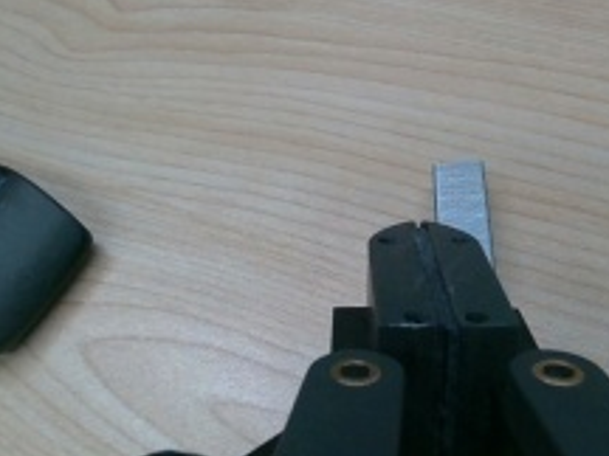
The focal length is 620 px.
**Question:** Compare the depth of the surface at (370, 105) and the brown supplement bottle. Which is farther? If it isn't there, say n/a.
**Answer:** n/a

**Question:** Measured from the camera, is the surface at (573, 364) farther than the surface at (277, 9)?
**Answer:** No.

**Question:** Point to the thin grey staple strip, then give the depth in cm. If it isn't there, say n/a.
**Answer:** (466, 195), 14.7 cm

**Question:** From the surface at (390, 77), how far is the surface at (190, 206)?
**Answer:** About 7.3 cm.

